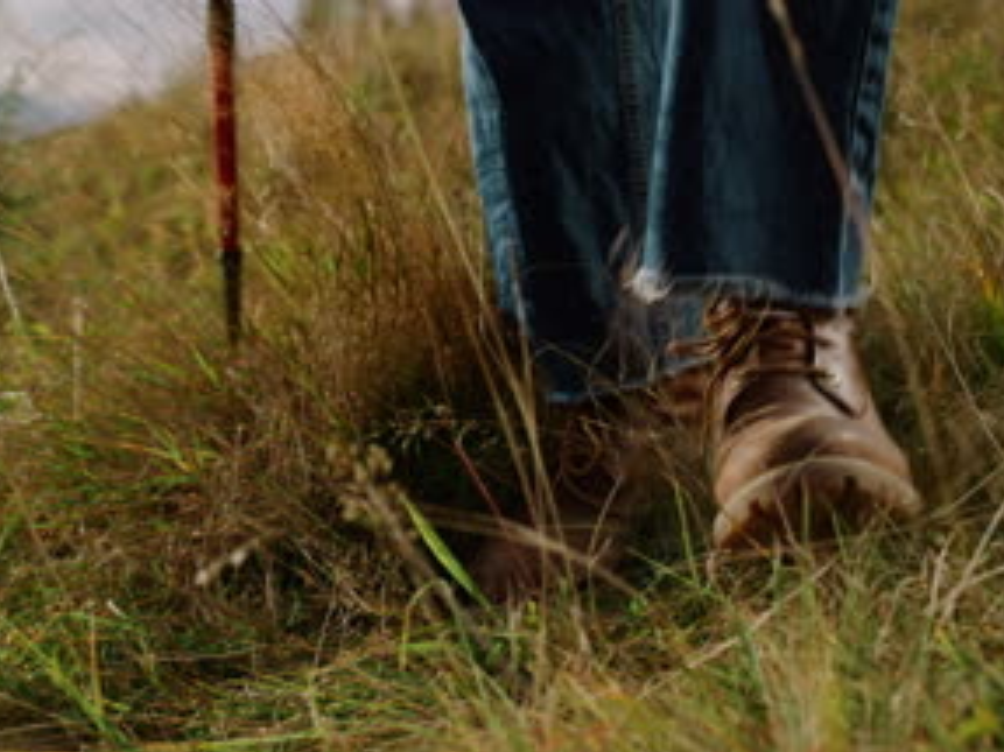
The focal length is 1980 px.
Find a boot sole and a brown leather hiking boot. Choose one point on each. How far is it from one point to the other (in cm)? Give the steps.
Boot sole: pixel (813, 505), depth ~ 102.0 cm
Brown leather hiking boot: pixel (795, 428), depth ~ 104.4 cm
Difference across the image ~ 4.0 cm
Depth difference = 104.4 - 102.0 = 2.4 cm
Total distance = sqrt(difference across the image**2 + depth difference**2) = sqrt(4.0**2 + 2.4**2) = 4.7 cm
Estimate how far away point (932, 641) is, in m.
0.908
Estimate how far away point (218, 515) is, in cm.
117.7
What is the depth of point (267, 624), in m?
1.127
